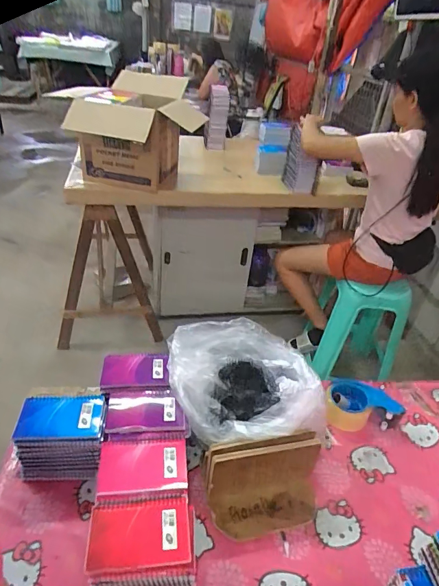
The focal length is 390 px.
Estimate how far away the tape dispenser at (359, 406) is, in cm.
86.6
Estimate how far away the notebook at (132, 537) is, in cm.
53.0
